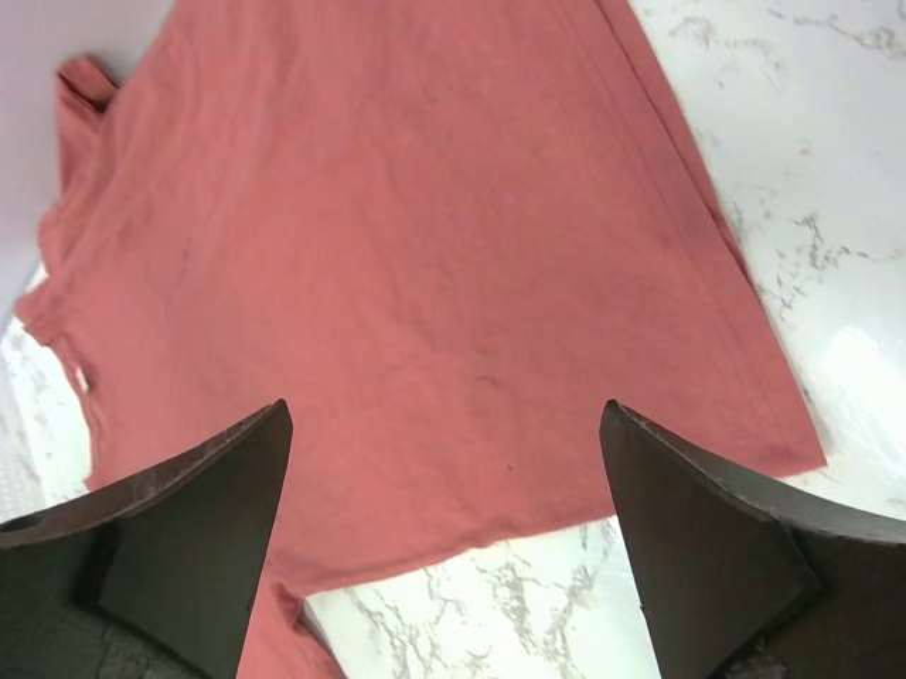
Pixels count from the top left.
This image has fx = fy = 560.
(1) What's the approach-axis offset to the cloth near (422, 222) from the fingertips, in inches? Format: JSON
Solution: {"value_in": 7.9}
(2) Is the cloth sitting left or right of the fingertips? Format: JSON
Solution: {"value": "left"}
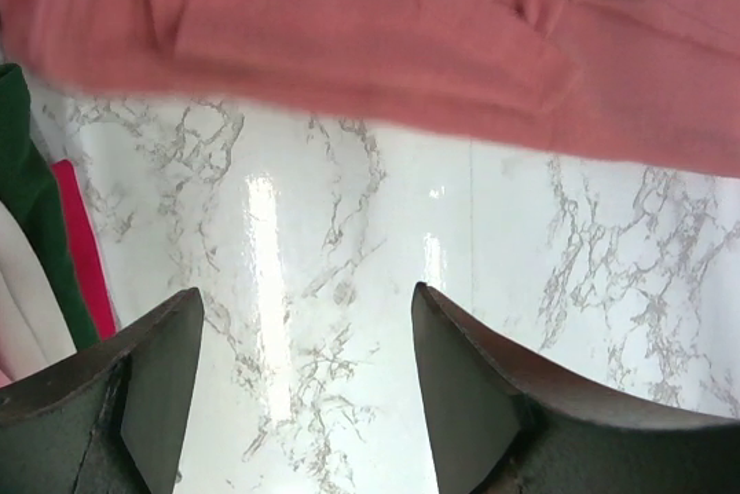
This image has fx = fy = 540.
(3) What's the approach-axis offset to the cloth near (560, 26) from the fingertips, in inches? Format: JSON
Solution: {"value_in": 7.7}
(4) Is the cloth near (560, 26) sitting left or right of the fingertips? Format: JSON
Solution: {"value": "right"}
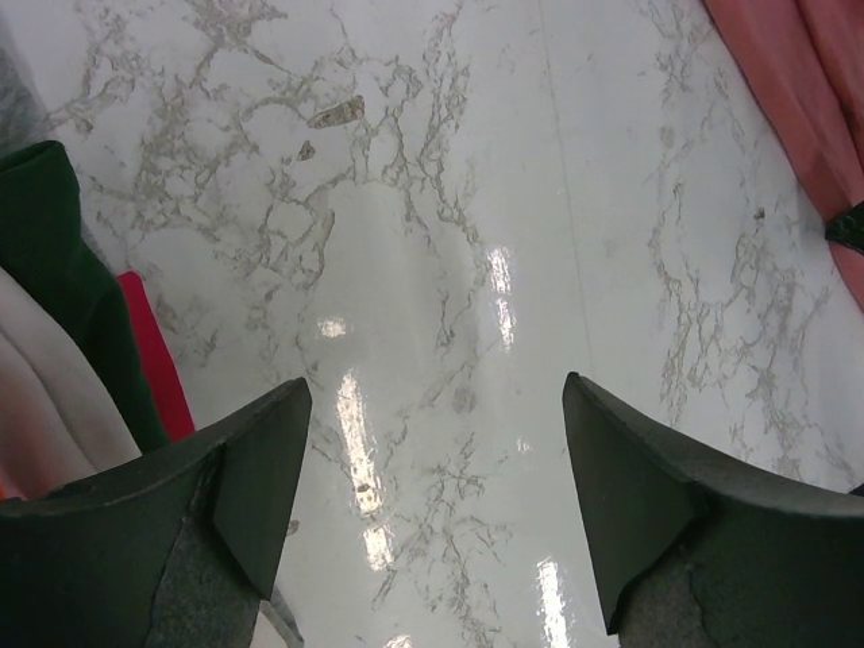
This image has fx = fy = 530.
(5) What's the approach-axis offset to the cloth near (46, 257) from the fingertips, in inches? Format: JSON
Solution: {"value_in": 0.6}
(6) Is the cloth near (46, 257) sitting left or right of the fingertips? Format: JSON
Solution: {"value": "left"}
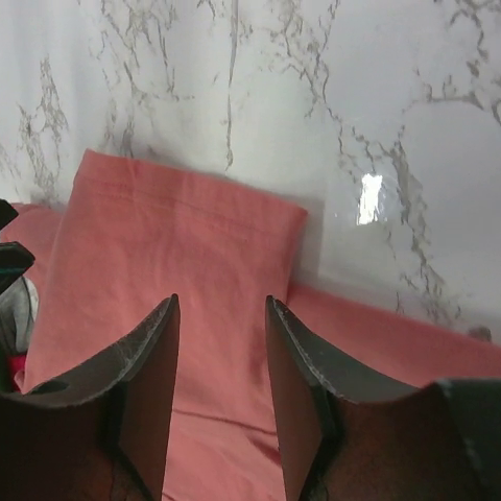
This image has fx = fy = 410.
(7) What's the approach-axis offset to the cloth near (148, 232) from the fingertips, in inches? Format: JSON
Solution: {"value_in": 2.5}
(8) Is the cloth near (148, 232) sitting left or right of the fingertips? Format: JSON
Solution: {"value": "left"}
